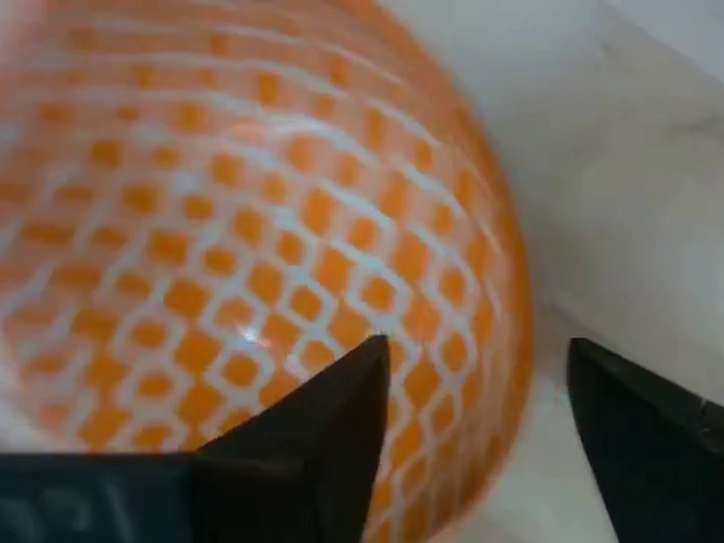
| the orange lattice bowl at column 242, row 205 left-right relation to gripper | left |
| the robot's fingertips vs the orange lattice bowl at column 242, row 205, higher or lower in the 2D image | lower |
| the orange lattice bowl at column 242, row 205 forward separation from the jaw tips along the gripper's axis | 4 centimeters |
